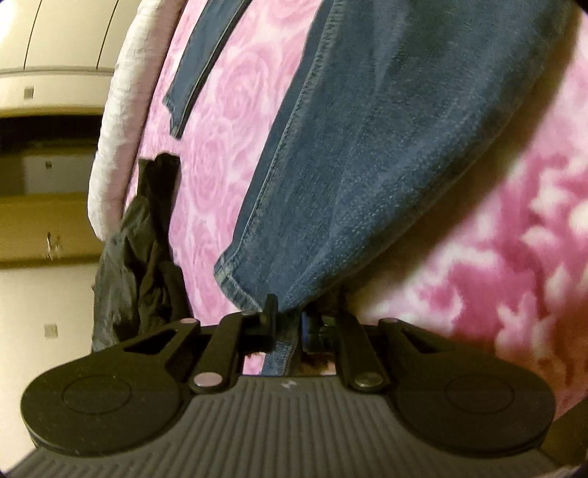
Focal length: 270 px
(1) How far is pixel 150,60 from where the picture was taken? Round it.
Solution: 50 centimetres
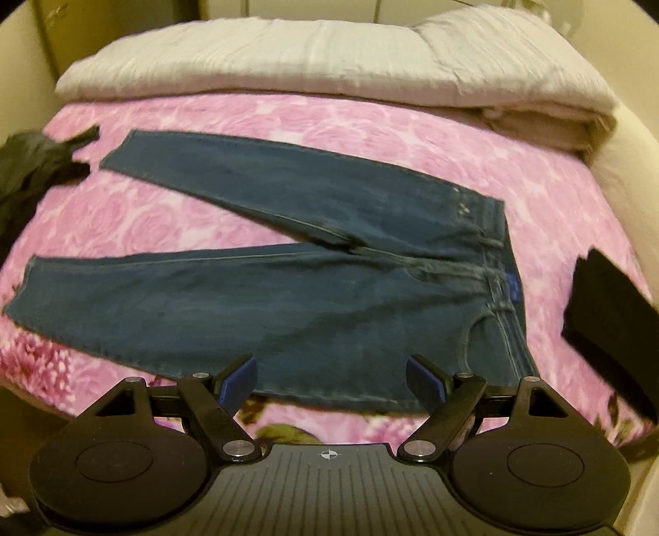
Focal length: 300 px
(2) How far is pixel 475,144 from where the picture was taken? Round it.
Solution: 65 centimetres
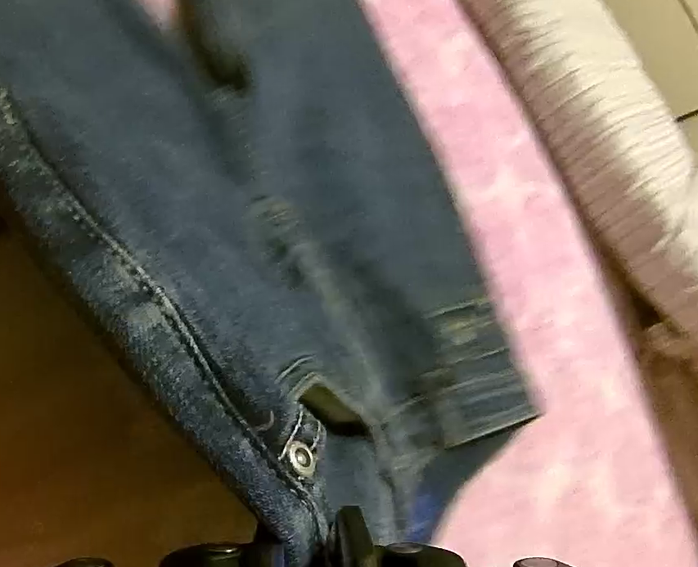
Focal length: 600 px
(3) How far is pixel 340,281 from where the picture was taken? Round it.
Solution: 36 centimetres
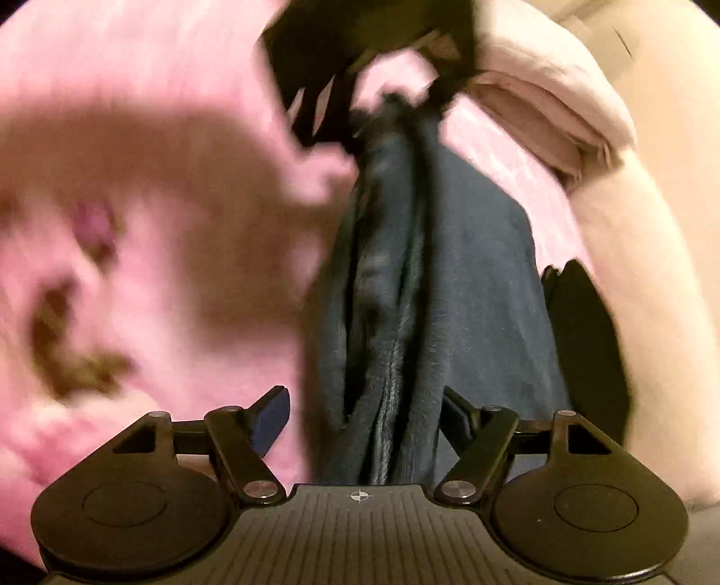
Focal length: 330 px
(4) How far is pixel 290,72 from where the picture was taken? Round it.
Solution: 13 centimetres
